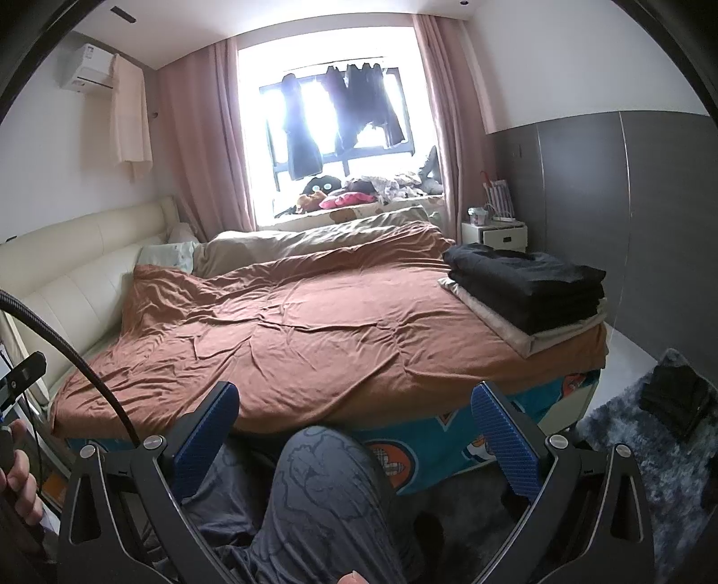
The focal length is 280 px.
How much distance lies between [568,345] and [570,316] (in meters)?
0.066

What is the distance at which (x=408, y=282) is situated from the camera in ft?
2.866

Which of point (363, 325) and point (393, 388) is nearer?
point (393, 388)

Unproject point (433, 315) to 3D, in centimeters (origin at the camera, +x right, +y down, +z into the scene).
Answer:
(18.5, 2.5, 65.1)

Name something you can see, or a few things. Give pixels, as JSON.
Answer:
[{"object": "folded black garment", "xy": [527, 279]}, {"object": "bed", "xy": [292, 324]}, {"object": "dark garment", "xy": [678, 400]}, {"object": "shaggy grey rug", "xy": [637, 449]}, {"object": "white nightstand", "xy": [496, 236]}, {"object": "knee", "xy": [328, 485]}]

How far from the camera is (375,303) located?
0.744 metres

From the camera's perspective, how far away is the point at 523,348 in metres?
0.477

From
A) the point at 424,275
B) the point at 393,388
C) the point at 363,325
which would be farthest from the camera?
the point at 424,275

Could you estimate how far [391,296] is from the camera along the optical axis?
2.553ft

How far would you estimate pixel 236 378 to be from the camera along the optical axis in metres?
0.507

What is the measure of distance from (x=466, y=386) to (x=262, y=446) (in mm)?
372

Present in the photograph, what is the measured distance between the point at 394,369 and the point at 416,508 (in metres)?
0.375

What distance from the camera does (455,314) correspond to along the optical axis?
0.641 meters

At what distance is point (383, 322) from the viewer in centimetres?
64.0

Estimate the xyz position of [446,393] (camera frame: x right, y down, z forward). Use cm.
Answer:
(15.5, 15.1, 44.3)

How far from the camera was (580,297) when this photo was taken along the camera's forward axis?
0.487 meters

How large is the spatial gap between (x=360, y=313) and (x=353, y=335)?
0.101m

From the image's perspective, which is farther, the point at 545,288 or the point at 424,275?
the point at 424,275
